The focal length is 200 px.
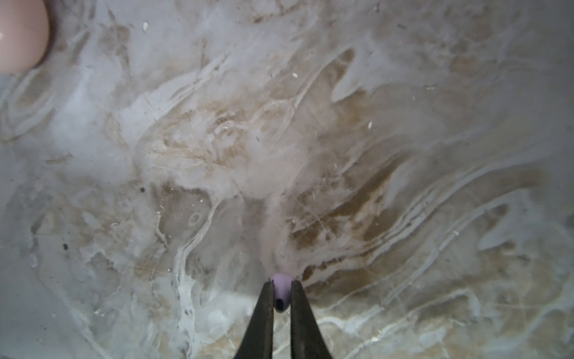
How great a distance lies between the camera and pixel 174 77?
0.10 m

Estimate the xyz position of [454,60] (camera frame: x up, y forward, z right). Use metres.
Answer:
(0.046, 0.084, 0.072)

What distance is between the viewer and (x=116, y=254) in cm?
11.9

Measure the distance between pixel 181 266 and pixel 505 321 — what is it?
0.549ft

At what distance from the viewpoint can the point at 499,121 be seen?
0.09m

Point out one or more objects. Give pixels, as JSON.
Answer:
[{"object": "pink case", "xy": [22, 34]}]

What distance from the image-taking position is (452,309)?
0.10 meters

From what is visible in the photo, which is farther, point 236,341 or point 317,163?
point 236,341

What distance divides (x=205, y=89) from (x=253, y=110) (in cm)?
2.6

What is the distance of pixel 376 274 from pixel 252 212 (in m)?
0.07

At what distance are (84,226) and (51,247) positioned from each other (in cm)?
3.0

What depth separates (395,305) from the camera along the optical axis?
0.10 meters

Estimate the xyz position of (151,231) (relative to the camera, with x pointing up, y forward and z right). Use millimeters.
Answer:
(-28, 113, -74)

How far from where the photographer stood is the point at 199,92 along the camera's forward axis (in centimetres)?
9.9

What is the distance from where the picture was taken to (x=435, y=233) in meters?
0.10

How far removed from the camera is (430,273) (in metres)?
0.10
